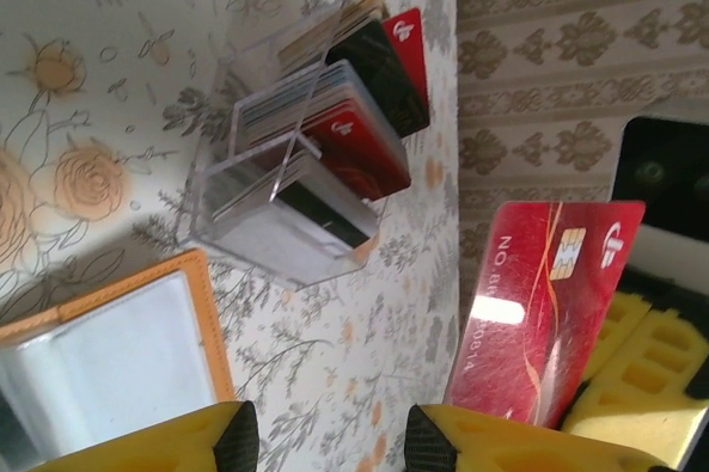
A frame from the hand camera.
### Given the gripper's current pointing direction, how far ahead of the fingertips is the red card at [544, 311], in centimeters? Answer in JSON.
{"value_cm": 1.4}

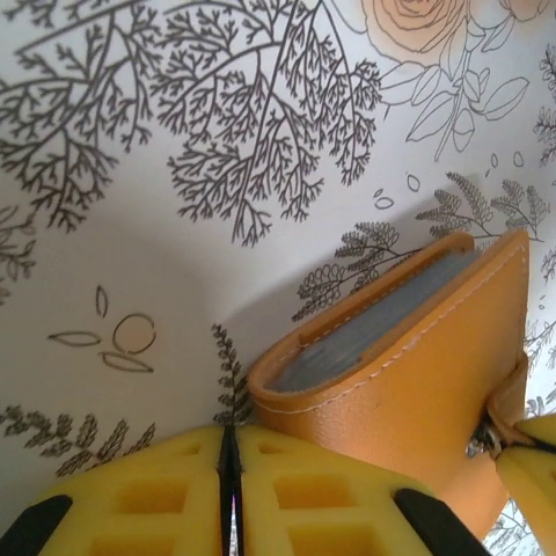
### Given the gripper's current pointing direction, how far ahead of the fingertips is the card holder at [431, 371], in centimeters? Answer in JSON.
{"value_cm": 0.7}

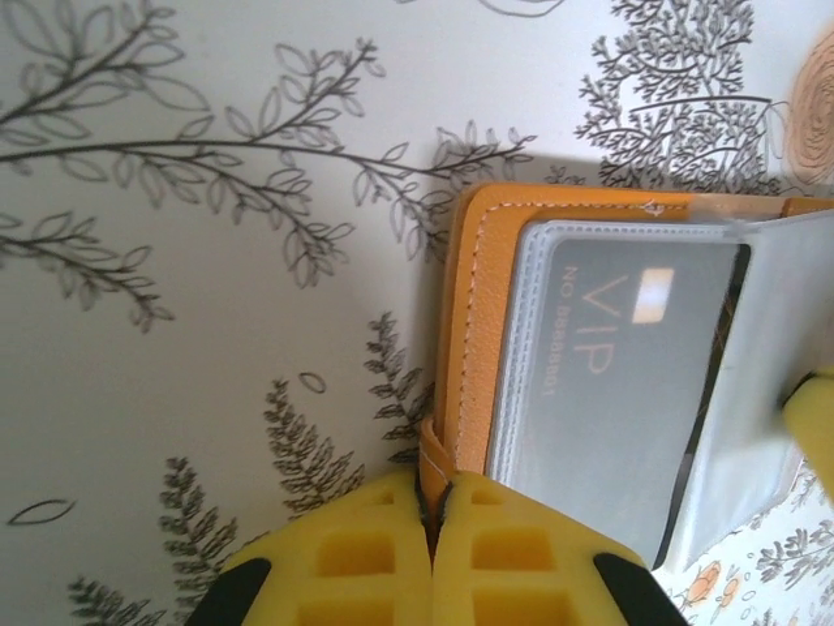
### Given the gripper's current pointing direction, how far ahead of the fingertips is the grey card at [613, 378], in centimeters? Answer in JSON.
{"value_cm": 1.9}

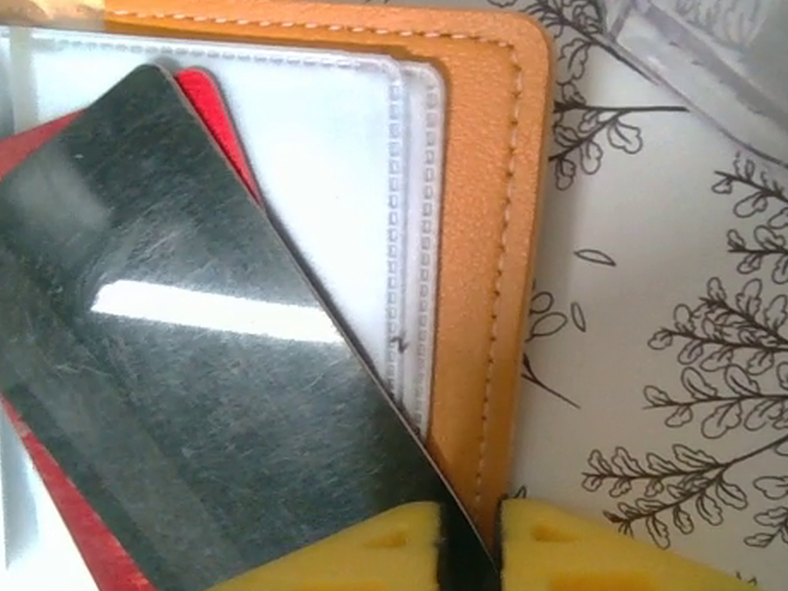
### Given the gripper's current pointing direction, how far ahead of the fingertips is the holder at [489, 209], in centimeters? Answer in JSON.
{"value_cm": 0.6}

